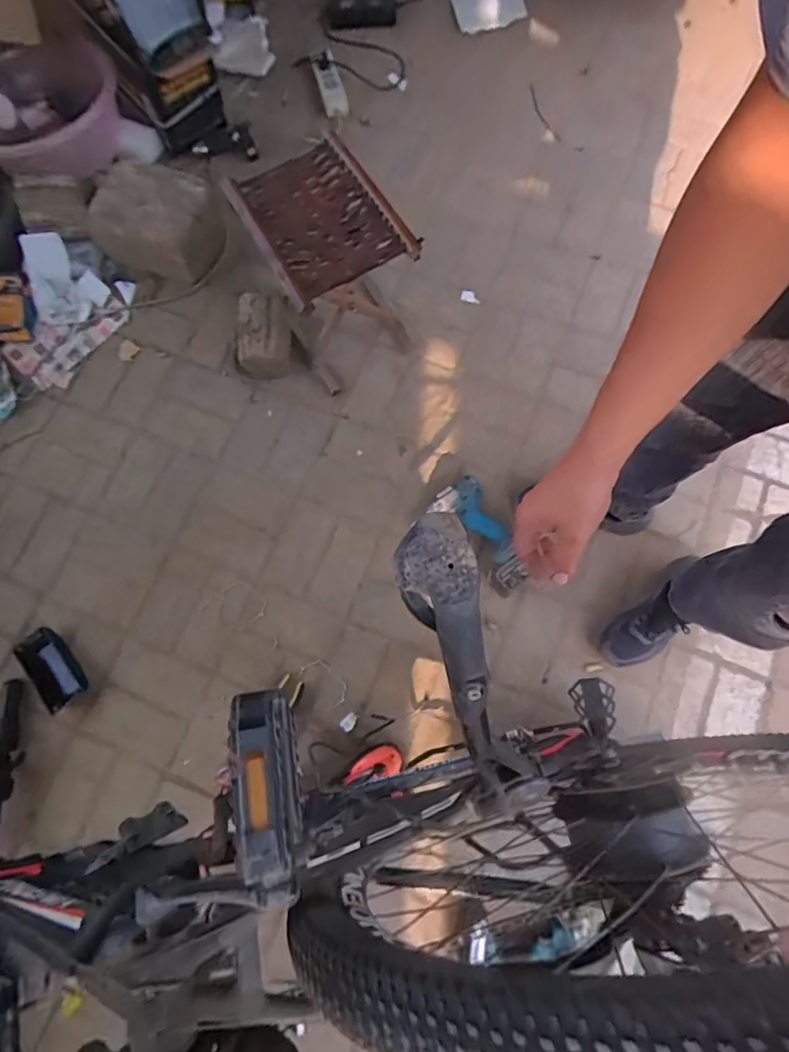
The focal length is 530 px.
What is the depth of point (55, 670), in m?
1.00
